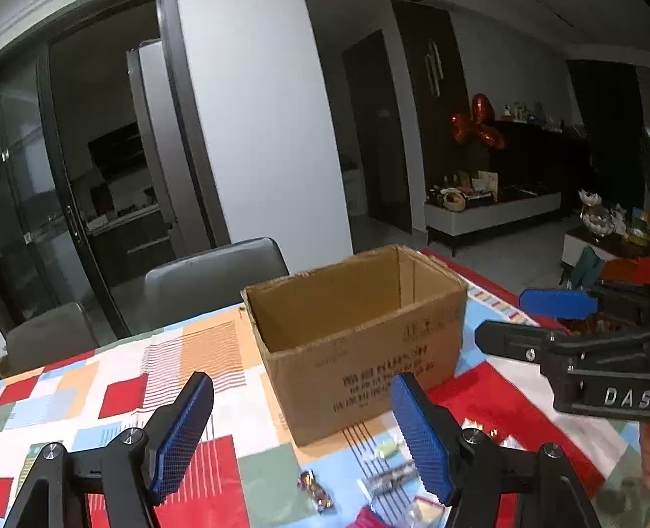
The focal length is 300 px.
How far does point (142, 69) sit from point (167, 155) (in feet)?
1.74

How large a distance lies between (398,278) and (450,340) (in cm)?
14.2

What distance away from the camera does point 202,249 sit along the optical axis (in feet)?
4.76

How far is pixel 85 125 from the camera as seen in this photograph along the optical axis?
2.32 metres

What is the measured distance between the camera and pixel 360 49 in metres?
2.60

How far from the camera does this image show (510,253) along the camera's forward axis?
227.6 centimetres

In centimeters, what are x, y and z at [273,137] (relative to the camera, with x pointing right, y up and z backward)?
(-21.9, 57.5, -126.3)

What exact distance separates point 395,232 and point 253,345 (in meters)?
2.77

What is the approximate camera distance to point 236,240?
1362 mm

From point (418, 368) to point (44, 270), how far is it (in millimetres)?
1780

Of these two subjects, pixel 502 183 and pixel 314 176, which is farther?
pixel 502 183

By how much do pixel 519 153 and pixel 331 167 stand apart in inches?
96.65

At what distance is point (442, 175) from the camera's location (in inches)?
98.17

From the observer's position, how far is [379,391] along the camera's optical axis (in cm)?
31.1

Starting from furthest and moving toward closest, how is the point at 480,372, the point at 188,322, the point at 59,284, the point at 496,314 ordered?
the point at 59,284
the point at 188,322
the point at 496,314
the point at 480,372

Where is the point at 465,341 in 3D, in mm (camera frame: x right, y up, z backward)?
(226, -117, -430)

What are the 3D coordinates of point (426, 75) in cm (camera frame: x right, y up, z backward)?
(88.3, 162.6, -211.4)

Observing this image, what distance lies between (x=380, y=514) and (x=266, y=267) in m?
0.59

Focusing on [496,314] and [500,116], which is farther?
[500,116]

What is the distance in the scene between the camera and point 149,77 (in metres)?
1.11

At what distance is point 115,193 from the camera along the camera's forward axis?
2930mm

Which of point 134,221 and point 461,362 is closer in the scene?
point 461,362

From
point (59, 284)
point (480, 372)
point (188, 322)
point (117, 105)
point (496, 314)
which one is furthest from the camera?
point (117, 105)
